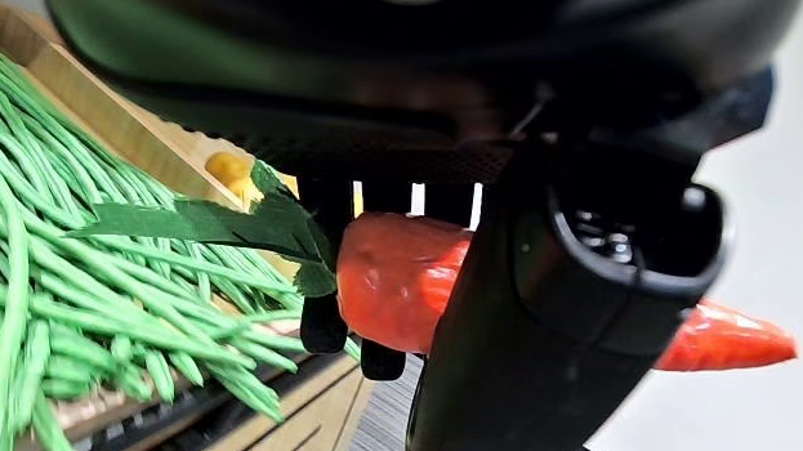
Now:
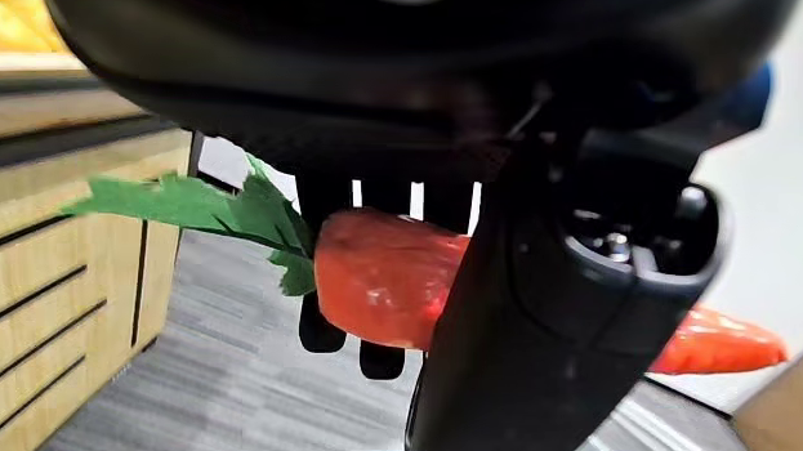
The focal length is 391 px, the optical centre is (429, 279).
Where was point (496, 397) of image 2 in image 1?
on the gripper
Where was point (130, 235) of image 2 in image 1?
[347, 396]
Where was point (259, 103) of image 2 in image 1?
on the gripper
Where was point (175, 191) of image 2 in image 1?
moved
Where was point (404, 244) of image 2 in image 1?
moved
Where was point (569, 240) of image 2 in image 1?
on the gripper
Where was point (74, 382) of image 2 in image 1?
out of view
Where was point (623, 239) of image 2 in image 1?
on the gripper
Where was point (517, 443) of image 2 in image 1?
on the gripper
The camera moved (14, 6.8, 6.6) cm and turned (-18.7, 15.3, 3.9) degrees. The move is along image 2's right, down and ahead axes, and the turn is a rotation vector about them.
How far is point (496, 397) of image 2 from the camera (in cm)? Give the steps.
In image 1: it moves with the camera, so can't triangulate
Estimated depth ≈ 6.6 cm
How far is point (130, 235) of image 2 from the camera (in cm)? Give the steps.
In image 1: (347, 396)
Lens distortion: small
Without the rotation = (347, 396) rotated by (18.7, -15.3, -3.9) degrees = (239, 278)
Shift in x = 239 − 130 = 109 px
Pixels from centre = 239 − 429 = -190 px
Depth = (focal length × move right − pixels from centre × move ahead) / shift = (391 × 14 − (-190) × 6.6) / 109 = (5474 − (-1254)) / 109 = 6728 / 109 = 61.7 cm
